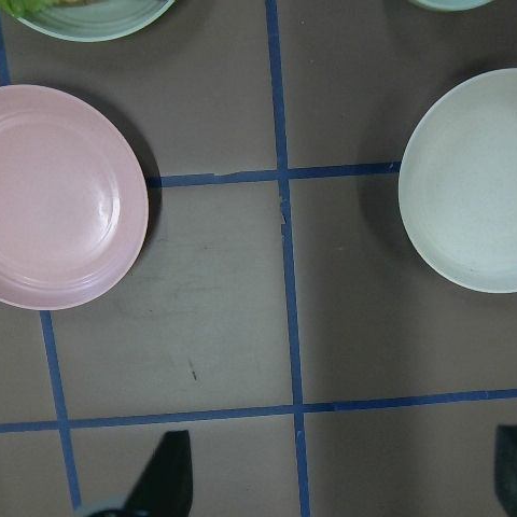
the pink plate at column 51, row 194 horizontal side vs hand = left
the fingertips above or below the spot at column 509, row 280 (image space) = below
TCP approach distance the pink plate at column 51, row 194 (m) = 0.312
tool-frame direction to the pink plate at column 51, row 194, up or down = up
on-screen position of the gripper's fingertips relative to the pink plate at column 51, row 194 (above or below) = below
